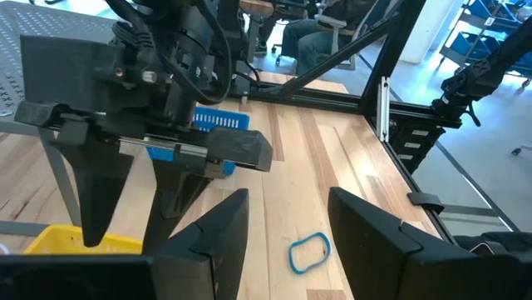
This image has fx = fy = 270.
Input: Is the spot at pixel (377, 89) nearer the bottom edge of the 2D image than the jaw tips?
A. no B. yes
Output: A
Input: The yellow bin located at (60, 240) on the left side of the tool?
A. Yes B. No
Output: A
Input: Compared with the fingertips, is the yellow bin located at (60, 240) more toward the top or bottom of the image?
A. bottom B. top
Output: A
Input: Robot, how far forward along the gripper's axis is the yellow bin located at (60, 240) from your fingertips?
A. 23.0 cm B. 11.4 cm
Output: B
